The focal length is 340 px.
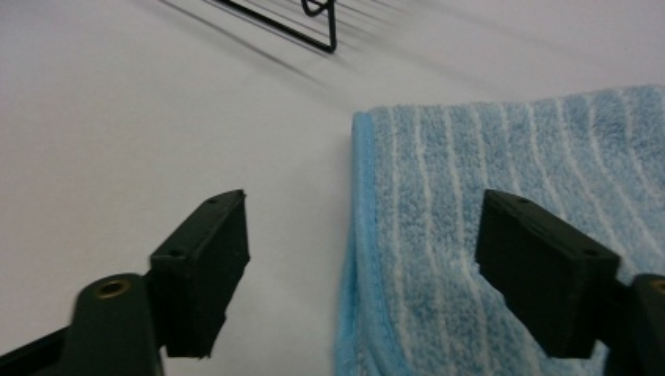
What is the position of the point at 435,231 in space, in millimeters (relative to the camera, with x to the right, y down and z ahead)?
(40, 17, 133)

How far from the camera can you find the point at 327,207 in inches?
6.42

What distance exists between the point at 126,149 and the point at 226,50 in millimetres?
94

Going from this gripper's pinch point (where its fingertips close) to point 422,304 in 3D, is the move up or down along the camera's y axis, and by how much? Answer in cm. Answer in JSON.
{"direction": "down", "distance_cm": 3.4}

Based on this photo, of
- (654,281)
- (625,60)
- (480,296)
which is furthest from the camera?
(625,60)

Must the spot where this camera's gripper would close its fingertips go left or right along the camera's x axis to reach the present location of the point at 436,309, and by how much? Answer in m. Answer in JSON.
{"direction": "right", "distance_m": 0.027}

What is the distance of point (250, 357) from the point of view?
5.11 inches

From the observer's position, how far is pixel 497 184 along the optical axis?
0.14 m

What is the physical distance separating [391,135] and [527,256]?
0.09 meters

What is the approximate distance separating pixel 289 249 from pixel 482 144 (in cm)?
9.8

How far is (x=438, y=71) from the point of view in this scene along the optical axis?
0.688 feet

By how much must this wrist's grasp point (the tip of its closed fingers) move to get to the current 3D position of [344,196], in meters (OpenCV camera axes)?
(-0.003, -0.002, 0.053)

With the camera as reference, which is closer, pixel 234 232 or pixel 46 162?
pixel 234 232

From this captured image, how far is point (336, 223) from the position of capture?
0.520 ft

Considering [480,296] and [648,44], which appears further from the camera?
[648,44]

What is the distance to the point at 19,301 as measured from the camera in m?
0.15

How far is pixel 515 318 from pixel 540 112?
9.7cm

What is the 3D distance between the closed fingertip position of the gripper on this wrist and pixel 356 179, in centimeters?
3.3

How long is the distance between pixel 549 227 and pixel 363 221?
0.07m

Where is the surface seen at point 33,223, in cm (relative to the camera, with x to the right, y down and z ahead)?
(-14.6, 1.8, 16.6)

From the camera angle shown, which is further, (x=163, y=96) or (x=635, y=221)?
(x=163, y=96)

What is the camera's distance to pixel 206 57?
8.97 inches

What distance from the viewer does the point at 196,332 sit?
67 millimetres

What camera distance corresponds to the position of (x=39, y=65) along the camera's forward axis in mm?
232

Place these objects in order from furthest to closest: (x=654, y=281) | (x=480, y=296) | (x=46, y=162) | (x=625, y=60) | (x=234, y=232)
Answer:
(x=625, y=60)
(x=46, y=162)
(x=480, y=296)
(x=234, y=232)
(x=654, y=281)

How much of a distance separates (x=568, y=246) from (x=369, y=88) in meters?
0.16

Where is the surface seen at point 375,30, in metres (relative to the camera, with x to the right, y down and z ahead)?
(0.030, -0.109, 0.235)
